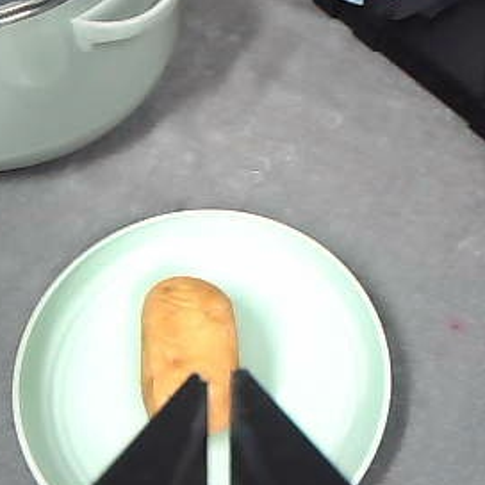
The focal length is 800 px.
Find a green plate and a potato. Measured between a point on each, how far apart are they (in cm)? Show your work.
Green plate: pixel (311, 334), depth ≈ 45.7 cm
Potato: pixel (188, 314), depth ≈ 41.5 cm
Difference across the image ≈ 7.0 cm
Depth difference = 45.7 - 41.5 = 4.2 cm
Straight-line distance = sqrt(difference across the image^2 + depth difference^2) = sqrt(7.0^2 + 4.2^2) = 8.2 cm
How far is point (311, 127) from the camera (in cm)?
55.5
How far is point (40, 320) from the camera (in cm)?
45.2
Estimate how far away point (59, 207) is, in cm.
52.7
